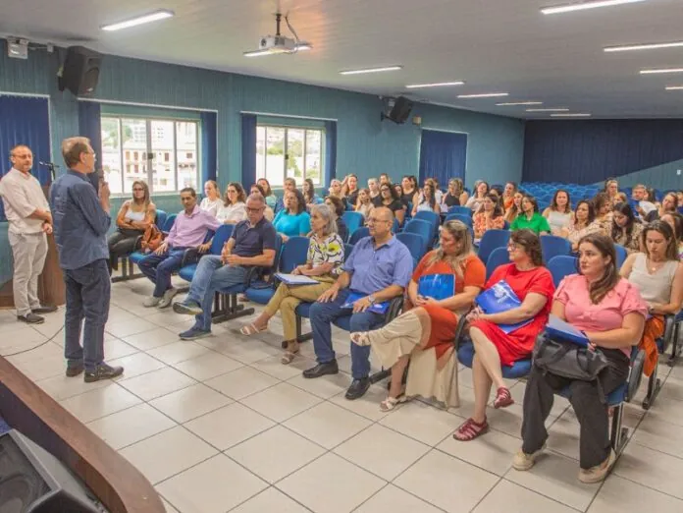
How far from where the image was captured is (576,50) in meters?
6.28

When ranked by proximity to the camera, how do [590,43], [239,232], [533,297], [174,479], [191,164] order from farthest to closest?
[191,164] → [590,43] → [239,232] → [533,297] → [174,479]

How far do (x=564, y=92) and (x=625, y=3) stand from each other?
21.9ft

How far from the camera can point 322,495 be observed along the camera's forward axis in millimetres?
2533

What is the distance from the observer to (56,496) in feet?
3.46

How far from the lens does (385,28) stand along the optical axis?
5.33 metres

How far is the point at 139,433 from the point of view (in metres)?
3.04

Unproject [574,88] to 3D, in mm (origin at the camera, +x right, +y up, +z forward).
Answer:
(4198, 3014, 9828)

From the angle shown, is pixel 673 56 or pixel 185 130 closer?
pixel 673 56

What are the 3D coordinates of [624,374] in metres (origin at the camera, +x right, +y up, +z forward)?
(1.39, -0.58, 2.68)

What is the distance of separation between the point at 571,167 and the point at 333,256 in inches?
649

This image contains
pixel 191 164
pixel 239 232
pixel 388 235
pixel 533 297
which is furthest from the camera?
pixel 191 164

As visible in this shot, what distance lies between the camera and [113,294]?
19.4 ft

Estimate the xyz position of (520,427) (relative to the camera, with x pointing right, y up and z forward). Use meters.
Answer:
(1.06, -1.01, 3.22)

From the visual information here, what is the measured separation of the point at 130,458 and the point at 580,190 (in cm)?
1294

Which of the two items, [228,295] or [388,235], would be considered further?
[228,295]

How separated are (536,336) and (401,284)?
0.97m

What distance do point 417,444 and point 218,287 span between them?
227cm

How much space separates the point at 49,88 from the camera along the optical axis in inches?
260

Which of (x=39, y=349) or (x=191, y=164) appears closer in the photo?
(x=39, y=349)

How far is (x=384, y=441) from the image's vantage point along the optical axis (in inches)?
119

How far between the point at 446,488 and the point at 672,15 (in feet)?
14.3

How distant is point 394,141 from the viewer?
39.4 ft
